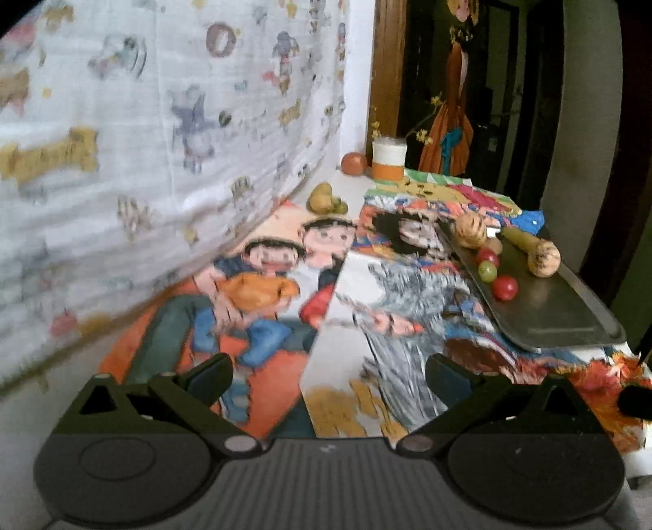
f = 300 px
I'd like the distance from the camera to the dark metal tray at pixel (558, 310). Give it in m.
0.298 m
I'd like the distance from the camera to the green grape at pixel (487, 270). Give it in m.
0.334 m
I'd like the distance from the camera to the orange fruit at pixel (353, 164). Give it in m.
0.706 m
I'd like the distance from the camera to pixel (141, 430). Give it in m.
0.053 m
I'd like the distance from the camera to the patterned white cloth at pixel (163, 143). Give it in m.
0.182 m
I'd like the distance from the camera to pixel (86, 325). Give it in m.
0.163 m
